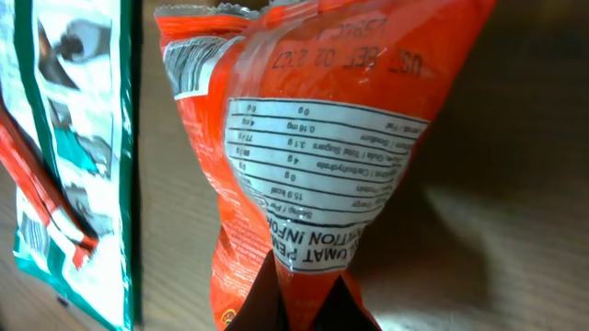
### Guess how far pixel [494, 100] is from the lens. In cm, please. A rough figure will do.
9 cm

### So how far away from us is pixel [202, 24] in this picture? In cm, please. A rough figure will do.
11 cm

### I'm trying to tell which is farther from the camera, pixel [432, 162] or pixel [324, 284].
pixel [432, 162]

